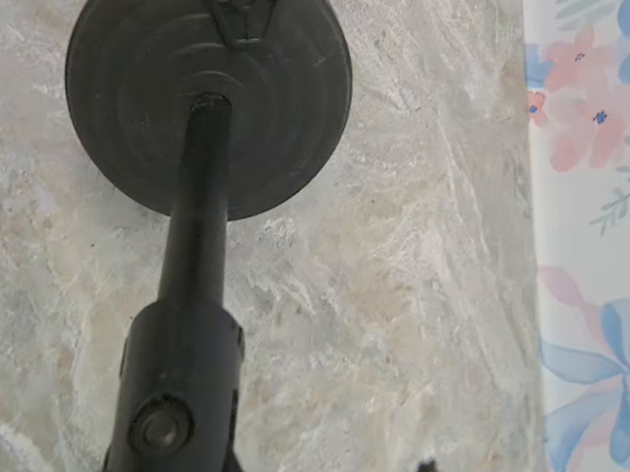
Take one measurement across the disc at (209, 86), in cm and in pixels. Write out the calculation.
Real size ≈ 10.7 cm
Edges: (68, 50), (346, 121)
Size in pixels = √((346 - 68)² + (121 - 50)²) = 287 px
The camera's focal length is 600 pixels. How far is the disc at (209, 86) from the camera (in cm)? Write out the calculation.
Distance from the camera = focal length × real size / size in pixels = 600 × 10.7 / 287 = 22.4 cm
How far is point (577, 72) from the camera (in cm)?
64.0
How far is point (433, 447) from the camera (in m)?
0.45
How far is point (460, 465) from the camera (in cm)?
47.4
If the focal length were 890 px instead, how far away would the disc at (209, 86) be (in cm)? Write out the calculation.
Distance from the camera = focal length × real size / size in pixels = 890 × 10.7 / 287 = 33.2 cm
